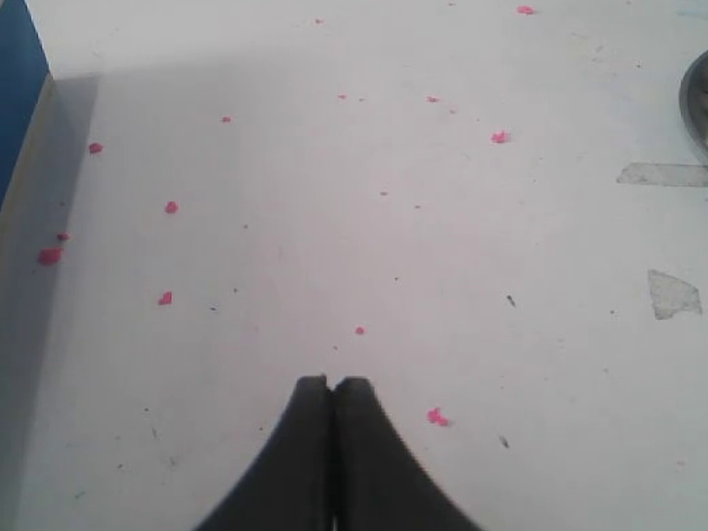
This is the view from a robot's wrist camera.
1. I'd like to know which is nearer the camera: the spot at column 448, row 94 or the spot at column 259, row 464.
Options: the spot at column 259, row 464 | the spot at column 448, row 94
the spot at column 259, row 464
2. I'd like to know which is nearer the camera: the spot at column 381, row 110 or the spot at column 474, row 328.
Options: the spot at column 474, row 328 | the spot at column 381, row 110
the spot at column 474, row 328
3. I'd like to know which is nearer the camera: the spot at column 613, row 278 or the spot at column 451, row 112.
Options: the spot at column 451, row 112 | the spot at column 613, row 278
the spot at column 613, row 278
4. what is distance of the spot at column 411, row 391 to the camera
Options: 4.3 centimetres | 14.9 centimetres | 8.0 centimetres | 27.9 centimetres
27.9 centimetres
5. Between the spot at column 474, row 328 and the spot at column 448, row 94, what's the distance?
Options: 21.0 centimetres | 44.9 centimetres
21.0 centimetres
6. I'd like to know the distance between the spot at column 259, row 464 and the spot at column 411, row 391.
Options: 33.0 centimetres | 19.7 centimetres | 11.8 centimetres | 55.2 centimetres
19.7 centimetres
